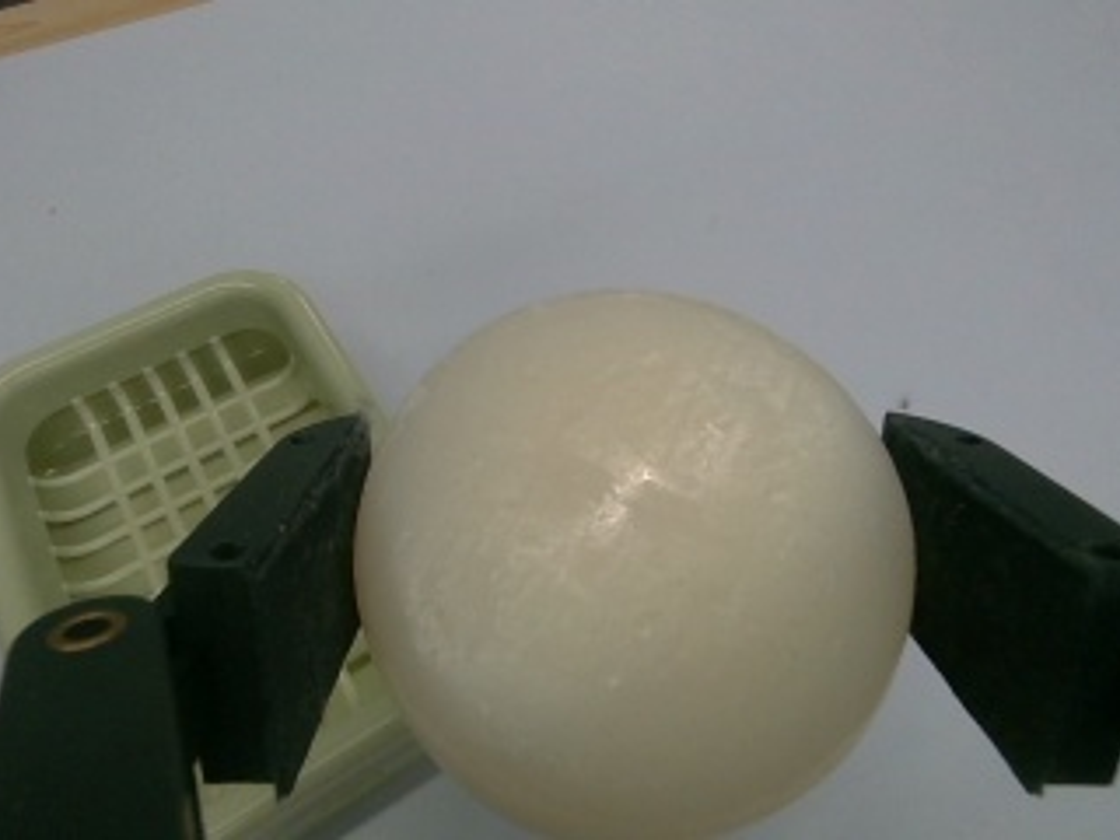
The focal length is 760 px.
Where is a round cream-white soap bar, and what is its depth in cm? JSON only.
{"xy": [638, 533], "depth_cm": 7.5}
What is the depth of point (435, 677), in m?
0.074
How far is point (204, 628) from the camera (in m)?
0.067
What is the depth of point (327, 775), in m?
0.137
